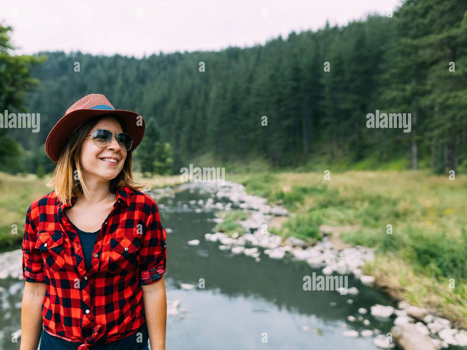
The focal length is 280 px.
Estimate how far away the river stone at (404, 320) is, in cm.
461.7
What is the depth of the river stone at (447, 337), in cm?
407.4
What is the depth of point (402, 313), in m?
4.871
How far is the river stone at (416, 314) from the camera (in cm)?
470.7
